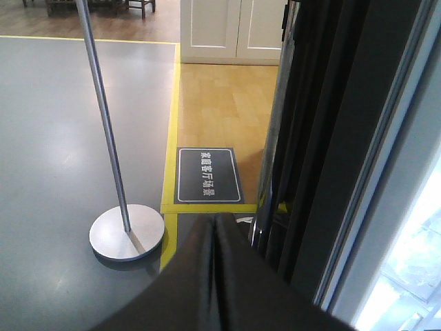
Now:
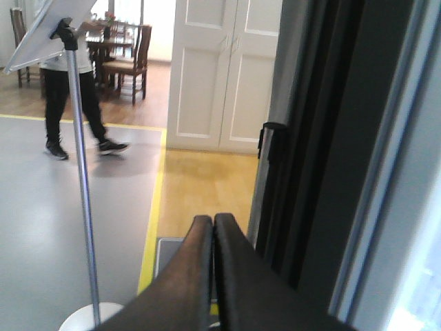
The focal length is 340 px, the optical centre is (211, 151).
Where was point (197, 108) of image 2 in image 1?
[211, 15]
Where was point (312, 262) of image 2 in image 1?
[354, 92]
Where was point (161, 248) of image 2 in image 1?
[182, 157]
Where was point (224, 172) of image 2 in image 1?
[243, 84]
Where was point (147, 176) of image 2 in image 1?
[163, 90]
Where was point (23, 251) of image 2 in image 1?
[50, 162]
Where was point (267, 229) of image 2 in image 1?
[290, 121]
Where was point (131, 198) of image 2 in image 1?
[149, 111]
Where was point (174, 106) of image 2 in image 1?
[186, 14]
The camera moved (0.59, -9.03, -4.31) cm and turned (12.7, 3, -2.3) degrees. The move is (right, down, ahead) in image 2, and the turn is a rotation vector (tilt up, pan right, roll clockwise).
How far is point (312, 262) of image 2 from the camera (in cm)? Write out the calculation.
Match in image 1: (354, 92)
Lens distortion: small
With the camera's turn undone = (354, 92) rotated by (-12.7, -3, 2.3) degrees = (333, 174)
Shift in y = 174 - 262 = -88 px
Pixels from centre = 174 - 151 = 23 px
Depth = (focal length * move down - pixels from centre * move ahead) / shift = (340 * (-9.03) - 23 * (-4.31)) / (-88) = (-3070.2 - (-99.13)) / (-88) = -2971.07 / (-88) = 33.8 cm
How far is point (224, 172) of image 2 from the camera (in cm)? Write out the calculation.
Match in image 1: (243, 84)
Lens distortion: small
With the camera's turn undone = (243, 84) rotated by (-12.7, -3, 2.3) degrees = (226, 161)
Shift in y = 161 - 172 = -11 px
Pixels from centre = 161 - 151 = 10 px
Depth = (focal length * move down - pixels from centre * move ahead) / shift = (340 * (-9.03) - 10 * (-4.31)) / (-11) = (-3070.2 - (-43.1)) / (-11) = -3027.1 / (-11) = 275.2 cm
